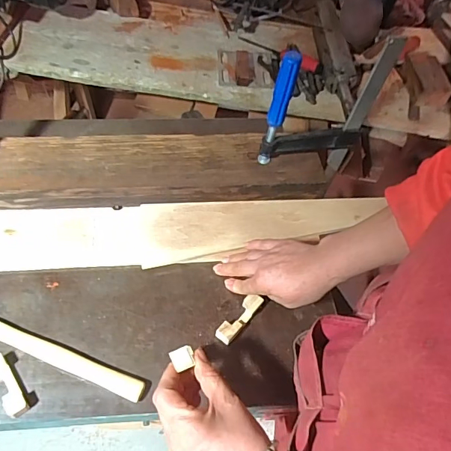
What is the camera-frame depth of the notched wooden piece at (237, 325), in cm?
57.9
